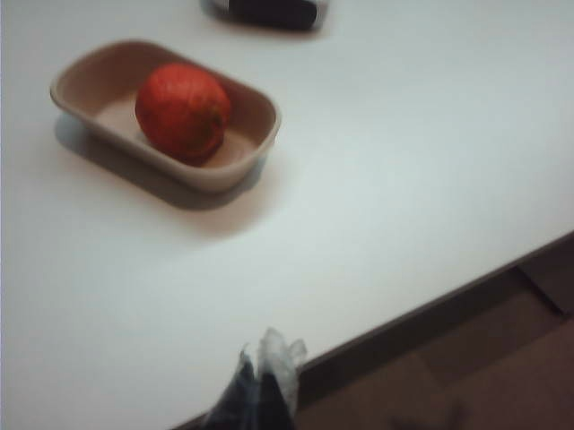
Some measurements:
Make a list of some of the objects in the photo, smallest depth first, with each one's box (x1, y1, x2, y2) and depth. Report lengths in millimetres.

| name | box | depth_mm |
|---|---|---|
| red fruit | [135, 63, 230, 164] | 315 |
| beige tray | [50, 40, 281, 192] | 377 |

